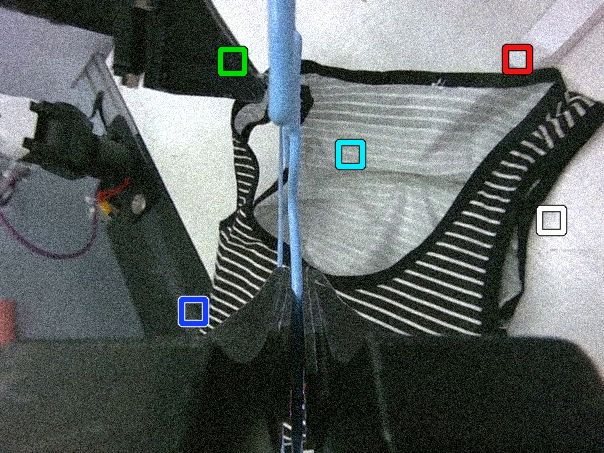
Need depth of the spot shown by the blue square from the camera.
~454 mm
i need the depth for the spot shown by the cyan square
~373 mm
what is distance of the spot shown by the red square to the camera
~293 mm
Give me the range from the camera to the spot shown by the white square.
~279 mm
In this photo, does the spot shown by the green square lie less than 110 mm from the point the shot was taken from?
no
